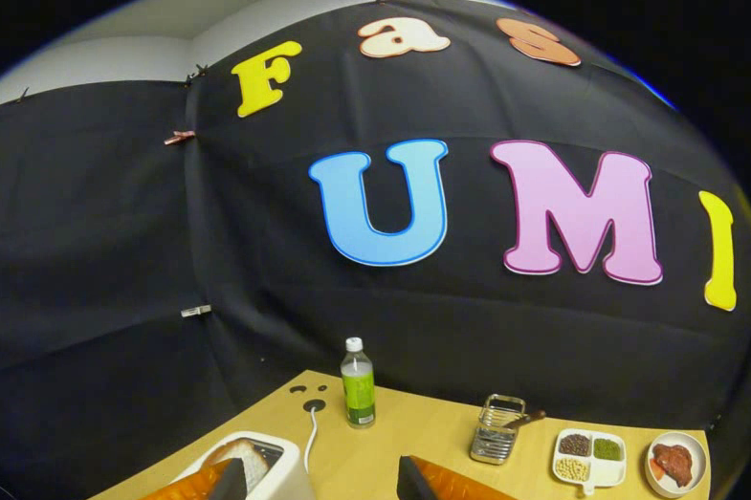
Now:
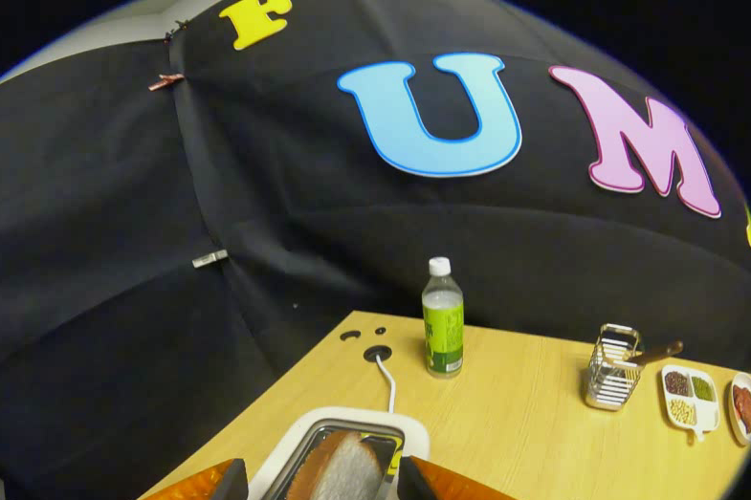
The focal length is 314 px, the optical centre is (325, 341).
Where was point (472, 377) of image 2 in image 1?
[380, 429]
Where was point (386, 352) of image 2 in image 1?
[321, 405]
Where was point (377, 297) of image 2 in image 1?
[327, 360]
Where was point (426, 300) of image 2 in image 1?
[343, 369]
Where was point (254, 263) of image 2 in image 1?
[231, 320]
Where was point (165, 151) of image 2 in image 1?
[171, 212]
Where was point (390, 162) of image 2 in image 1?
[340, 250]
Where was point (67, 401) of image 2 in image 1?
[62, 409]
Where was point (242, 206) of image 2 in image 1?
[227, 270]
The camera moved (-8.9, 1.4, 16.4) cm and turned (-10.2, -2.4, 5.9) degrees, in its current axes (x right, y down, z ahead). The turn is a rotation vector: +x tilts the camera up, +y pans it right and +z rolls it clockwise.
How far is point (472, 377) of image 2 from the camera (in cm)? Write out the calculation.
In image 1: (380, 429)
Lens distortion: too large to triangulate
Depth ≈ 46.5 cm
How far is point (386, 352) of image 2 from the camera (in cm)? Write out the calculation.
In image 1: (321, 405)
Lens distortion: too large to triangulate
Depth ≈ 59.3 cm
